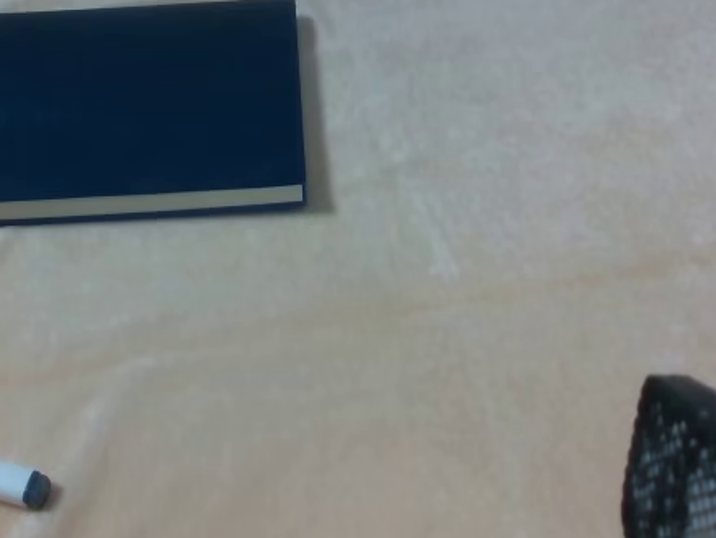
For the notebook at column 128, row 112, what's the left/right correction for the gripper? -> That's 3.5 centimetres left.
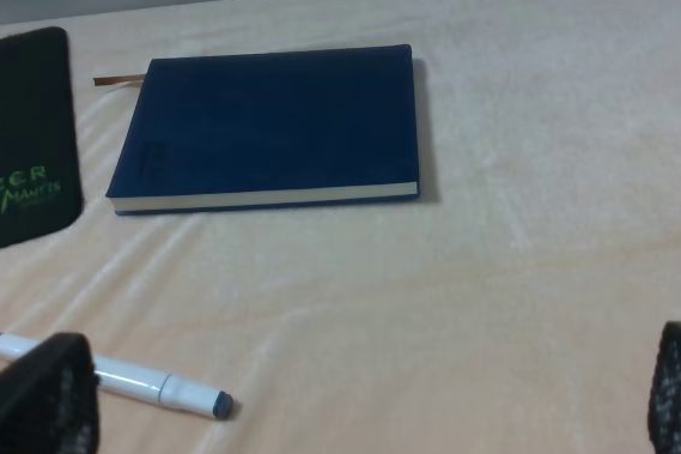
For the pen, what's the left/right correction for the gripper? -> That's 9.7 centimetres left.
